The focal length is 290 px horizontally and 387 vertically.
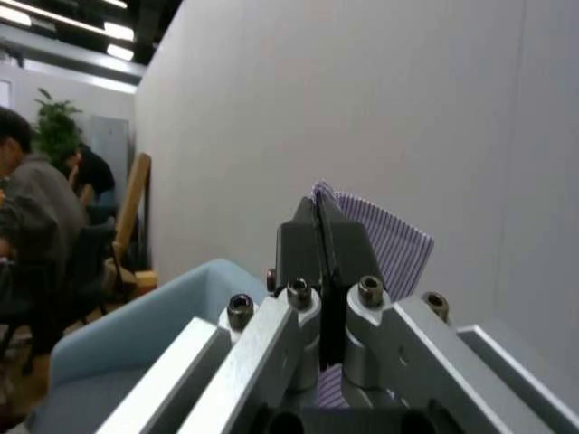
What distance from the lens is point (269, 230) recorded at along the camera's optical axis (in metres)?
1.179

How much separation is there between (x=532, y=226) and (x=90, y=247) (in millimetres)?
1894

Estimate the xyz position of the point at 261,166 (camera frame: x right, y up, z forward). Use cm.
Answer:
(-10.3, 16.3, 124.0)

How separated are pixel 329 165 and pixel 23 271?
4.995 feet

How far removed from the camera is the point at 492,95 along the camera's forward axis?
52.1cm

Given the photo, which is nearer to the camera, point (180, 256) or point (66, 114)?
point (180, 256)

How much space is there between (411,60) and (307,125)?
386 millimetres

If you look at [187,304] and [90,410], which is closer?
[90,410]

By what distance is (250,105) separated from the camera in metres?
1.338

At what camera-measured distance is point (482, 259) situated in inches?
20.83

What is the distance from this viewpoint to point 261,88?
1.248m

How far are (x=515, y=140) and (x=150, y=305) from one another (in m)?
1.313

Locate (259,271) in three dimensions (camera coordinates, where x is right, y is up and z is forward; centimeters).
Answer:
(-11.5, -16.9, 124.4)

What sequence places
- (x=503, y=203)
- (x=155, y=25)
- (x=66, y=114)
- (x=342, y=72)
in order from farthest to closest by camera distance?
(x=155, y=25) → (x=66, y=114) → (x=342, y=72) → (x=503, y=203)

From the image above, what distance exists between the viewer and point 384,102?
720 mm

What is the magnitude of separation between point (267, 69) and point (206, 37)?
87.2 cm

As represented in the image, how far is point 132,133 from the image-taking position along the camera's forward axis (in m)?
4.512

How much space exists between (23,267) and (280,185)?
1.300 m

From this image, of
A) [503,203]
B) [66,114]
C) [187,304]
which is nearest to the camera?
[503,203]

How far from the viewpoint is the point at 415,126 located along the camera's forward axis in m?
0.651

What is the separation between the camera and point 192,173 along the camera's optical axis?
208.8cm

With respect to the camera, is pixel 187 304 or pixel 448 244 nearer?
pixel 448 244

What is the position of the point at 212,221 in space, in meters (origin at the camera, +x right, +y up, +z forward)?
(-0.439, -0.015, 1.739)
